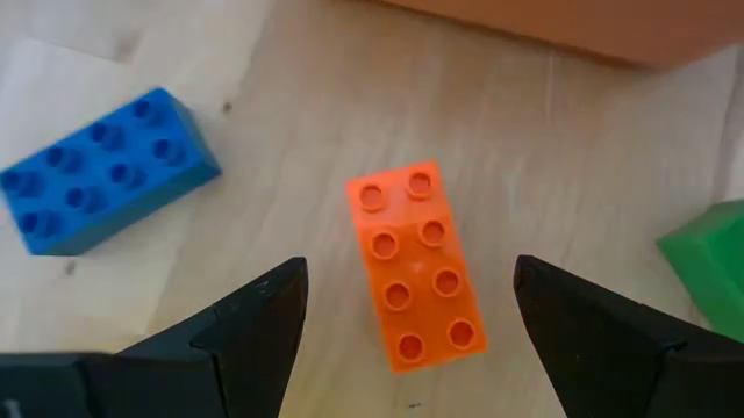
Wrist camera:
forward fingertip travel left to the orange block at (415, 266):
8 mm.
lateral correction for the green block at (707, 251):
Right.
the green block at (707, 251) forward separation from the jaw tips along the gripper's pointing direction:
14 mm.
